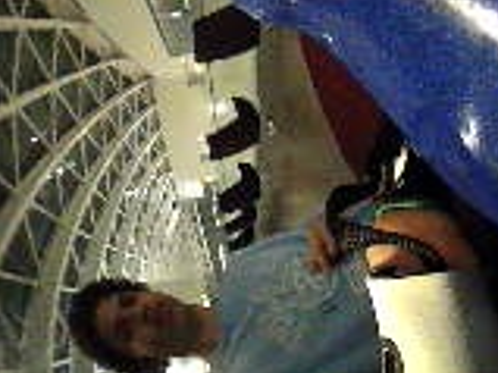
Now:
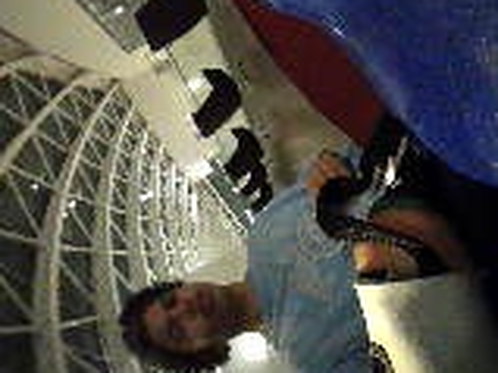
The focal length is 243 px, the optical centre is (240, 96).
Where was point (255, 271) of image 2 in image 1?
[223, 300]
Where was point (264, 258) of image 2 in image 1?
[234, 292]
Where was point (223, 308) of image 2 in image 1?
[179, 326]
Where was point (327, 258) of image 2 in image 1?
[306, 311]
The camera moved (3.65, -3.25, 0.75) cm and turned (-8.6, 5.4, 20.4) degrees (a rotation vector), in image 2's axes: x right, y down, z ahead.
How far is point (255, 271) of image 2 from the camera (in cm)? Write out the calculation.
Match in image 1: (223, 300)
Lens distortion: too large to triangulate
Estimated depth ≈ 46.5 cm
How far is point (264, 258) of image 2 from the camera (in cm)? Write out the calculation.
Match in image 1: (234, 292)
Lens distortion: too large to triangulate
Estimated depth ≈ 46.8 cm
